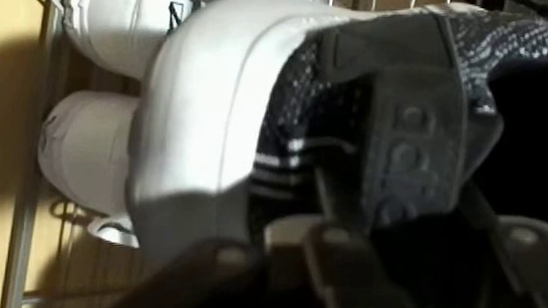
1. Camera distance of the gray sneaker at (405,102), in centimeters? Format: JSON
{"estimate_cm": 13.8}
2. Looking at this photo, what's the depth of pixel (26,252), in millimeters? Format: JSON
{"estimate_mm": 514}
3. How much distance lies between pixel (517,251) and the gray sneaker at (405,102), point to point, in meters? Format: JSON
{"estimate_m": 0.033}
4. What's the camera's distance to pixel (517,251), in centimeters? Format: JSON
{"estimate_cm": 12.3}
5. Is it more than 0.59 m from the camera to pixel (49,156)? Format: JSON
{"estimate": false}
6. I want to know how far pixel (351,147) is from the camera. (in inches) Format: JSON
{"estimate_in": 6.2}
